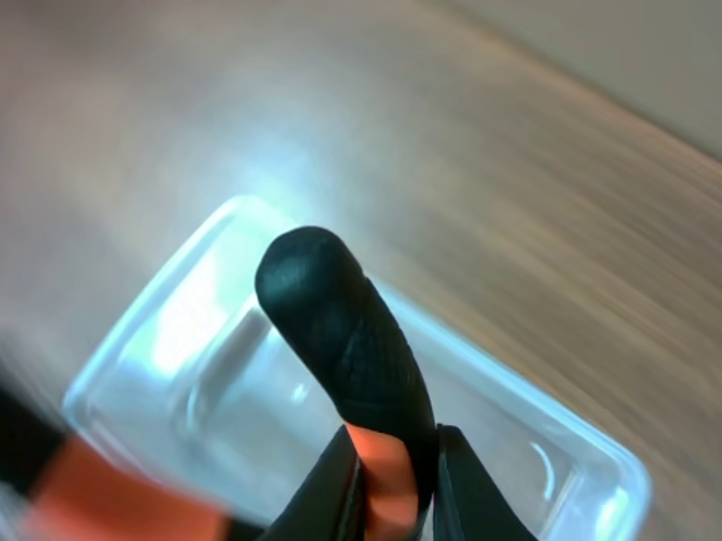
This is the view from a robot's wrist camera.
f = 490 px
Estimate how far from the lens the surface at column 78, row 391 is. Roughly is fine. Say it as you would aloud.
Four hundred twenty-seven millimetres
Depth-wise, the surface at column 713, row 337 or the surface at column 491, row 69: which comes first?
The surface at column 713, row 337
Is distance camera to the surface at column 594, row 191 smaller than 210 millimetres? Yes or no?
No
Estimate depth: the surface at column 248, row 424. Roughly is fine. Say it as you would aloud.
Three hundred ninety-four millimetres
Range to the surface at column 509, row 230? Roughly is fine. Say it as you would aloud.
Four hundred six millimetres
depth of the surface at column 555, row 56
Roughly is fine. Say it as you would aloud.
Four hundred thirty-three millimetres
